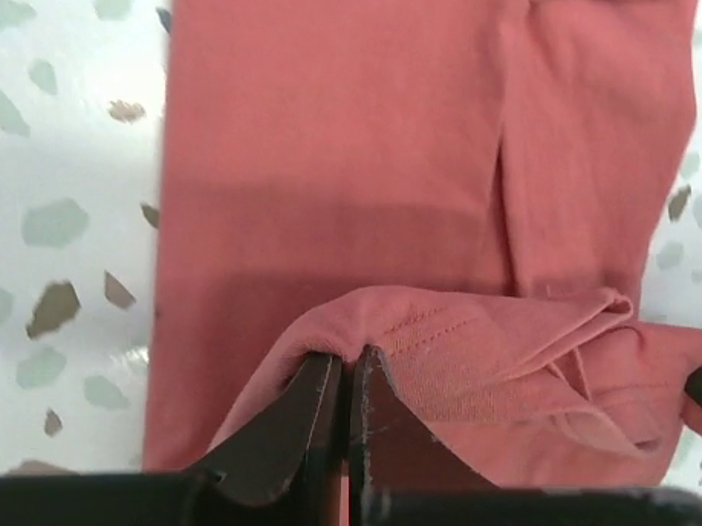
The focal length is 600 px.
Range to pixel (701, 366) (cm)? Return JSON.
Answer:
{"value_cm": 23.3}
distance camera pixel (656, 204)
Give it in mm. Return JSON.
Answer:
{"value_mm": 279}
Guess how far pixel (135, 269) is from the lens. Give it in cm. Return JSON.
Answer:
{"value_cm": 20.4}
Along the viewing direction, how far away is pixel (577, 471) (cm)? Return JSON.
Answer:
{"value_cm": 24.8}
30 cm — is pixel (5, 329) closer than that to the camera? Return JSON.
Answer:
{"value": true}
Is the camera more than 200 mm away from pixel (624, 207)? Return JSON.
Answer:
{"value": true}
